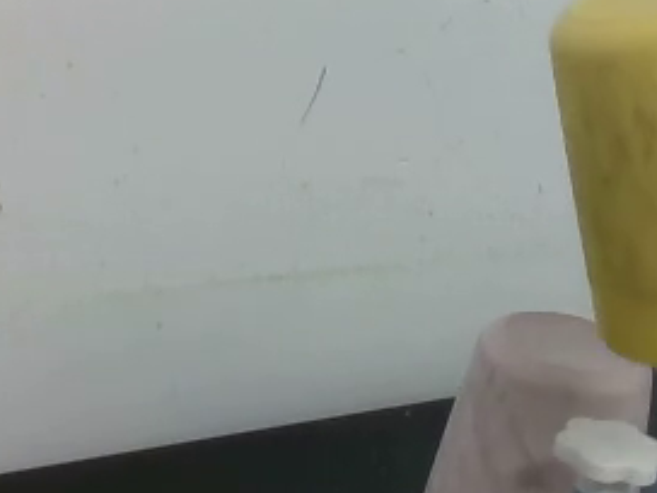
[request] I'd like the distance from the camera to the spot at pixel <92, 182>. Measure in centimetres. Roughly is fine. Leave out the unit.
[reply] 64
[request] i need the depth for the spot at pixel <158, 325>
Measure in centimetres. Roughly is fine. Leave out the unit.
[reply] 69
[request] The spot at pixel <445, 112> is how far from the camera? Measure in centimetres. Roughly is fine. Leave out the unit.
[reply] 73
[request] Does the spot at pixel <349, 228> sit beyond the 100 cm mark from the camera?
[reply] Nope
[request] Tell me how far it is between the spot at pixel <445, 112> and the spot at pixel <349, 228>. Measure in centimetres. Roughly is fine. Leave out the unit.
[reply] 7
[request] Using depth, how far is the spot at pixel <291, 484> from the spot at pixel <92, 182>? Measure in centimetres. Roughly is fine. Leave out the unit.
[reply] 18
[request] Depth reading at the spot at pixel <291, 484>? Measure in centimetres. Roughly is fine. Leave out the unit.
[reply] 72
